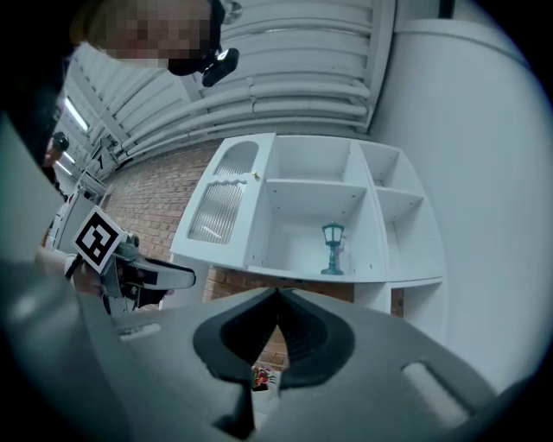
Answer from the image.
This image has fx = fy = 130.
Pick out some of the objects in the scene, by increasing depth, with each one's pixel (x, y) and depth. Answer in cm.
teal lantern: [333, 232]; 41.6 cm
white cabinet: [262, 204]; 47.5 cm

